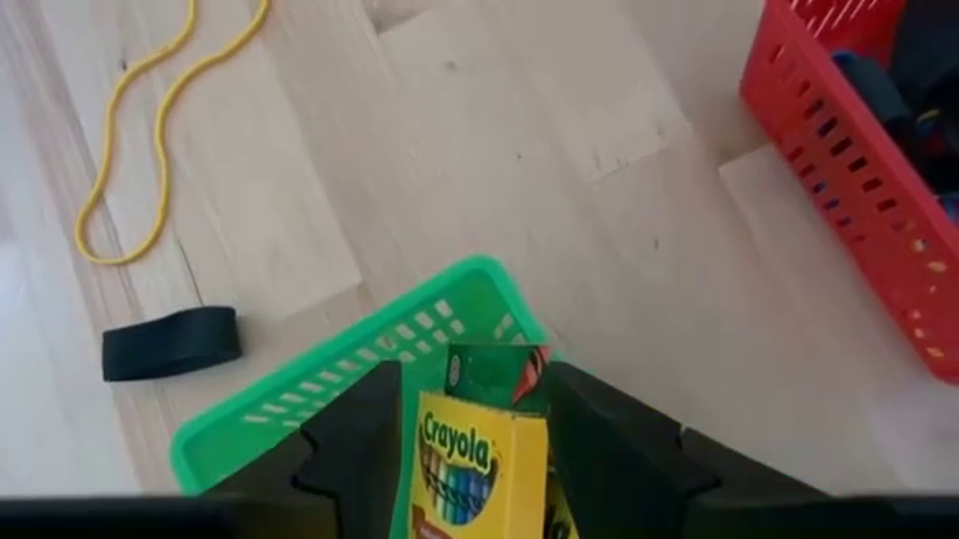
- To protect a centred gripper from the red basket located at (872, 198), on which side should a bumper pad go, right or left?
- right
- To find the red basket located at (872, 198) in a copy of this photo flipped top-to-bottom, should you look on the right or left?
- right
